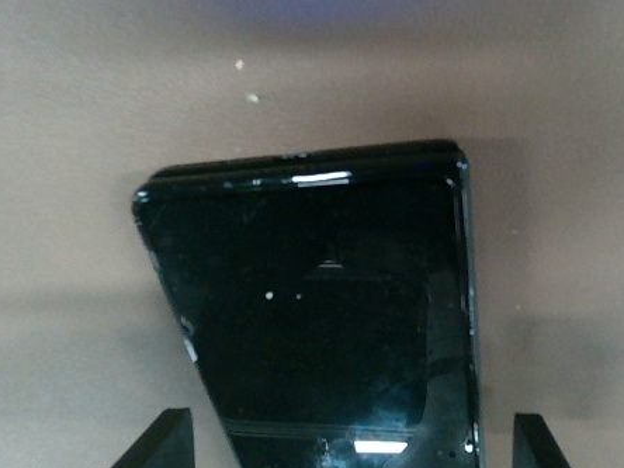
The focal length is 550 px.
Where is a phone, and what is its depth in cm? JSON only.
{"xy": [314, 270], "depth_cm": 12.0}
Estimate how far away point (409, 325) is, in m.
0.127
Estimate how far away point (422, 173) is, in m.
0.107
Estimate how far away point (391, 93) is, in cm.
10.8
